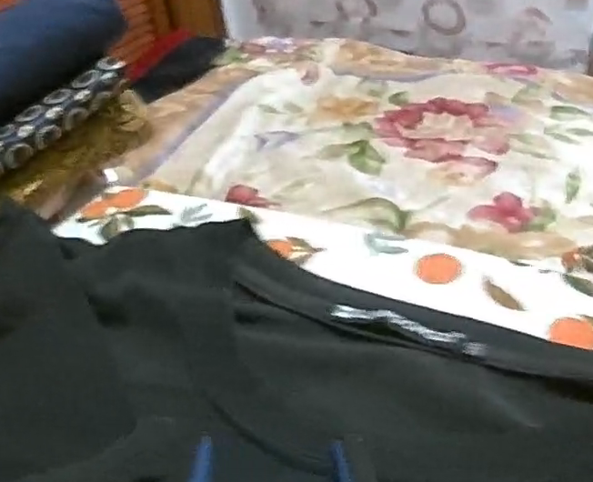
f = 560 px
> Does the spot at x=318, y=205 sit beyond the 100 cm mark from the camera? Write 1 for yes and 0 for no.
0
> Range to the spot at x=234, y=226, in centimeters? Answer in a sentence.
It's 27.3 cm away.
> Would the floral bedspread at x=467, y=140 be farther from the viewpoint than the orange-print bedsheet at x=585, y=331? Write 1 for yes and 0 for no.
1
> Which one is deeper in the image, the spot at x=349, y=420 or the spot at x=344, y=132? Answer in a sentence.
The spot at x=344, y=132 is further.
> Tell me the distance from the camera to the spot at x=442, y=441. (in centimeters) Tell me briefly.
16.5 cm, roughly.
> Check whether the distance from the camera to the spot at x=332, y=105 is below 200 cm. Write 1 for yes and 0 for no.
1
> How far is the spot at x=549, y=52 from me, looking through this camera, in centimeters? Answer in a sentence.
Its depth is about 171.9 cm.
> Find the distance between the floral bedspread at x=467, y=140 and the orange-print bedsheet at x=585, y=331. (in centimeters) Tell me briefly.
79.2 cm or so.
